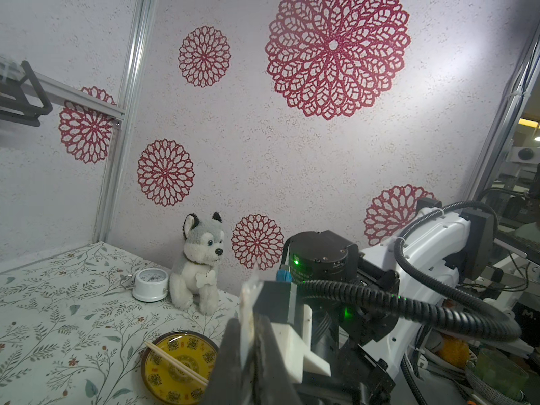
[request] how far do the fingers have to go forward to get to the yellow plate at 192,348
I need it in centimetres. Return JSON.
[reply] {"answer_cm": 21.2}
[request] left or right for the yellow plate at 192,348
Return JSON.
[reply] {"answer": "left"}
